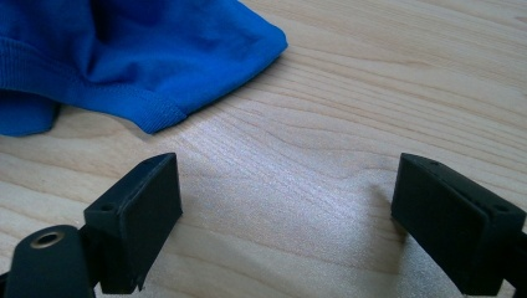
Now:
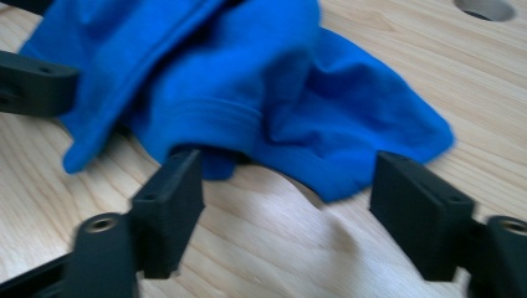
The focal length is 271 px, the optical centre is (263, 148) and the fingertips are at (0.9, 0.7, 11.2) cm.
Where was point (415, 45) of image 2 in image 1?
out of view
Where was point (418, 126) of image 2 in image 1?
[243, 37]
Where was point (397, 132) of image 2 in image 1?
[224, 49]
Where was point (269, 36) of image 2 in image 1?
out of view
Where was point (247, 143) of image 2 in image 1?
[33, 82]
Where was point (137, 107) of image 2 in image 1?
out of view
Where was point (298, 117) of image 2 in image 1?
[120, 52]
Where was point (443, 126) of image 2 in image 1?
[275, 32]
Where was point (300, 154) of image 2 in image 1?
[126, 91]
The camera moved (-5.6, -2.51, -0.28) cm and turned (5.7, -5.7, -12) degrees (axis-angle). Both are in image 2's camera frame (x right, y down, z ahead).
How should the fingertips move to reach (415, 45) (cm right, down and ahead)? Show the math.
In image 1: out of view, so can't triangulate
Depth ~ 19.6 cm
Right of the camera ~ 11.2 cm
Down from the camera ~ -7.6 cm
Offset = (right, down, depth) - fingertips = (11.2, -7.6, 19.6) - (0.9, 0.7, 11.2) = (10.3, -8.3, 8.4) cm
Between the fingers? no
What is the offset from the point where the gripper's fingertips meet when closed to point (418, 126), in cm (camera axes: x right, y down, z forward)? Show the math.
In image 1: (243, 37)
Lens distortion: small
Without the rotation = (243, 37) rotated by (-5.7, 5.7, 12) degrees = (290, 68)
Shift in x = 290 - 418 = -128 px
Pixels from centre = 290 - 263 = 27 px
Depth = (focal length * move right - pixels from centre * move ahead) / shift = (271 * (-5.6) - 27 * (-0.28)) / (-128) = (-1517.6 - (-7.56)) / (-128) = -1510.04 / (-128) = 11.8 cm
Right of the camera = (x - centre x) * depth / focal length = (418 - 263) * 11.8 / 271 = 6.7 cm
Down from the camera = (y - centre y) * depth / focal length = (126 - 148) * 11.8 / 271 = -1.0 cm
Offset = (right, down, depth) - fingertips = (6.7, -1.0, 11.8) - (0.9, 0.7, 11.2) = (5.8, -1.7, 0.6) cm
Between the fingers? no
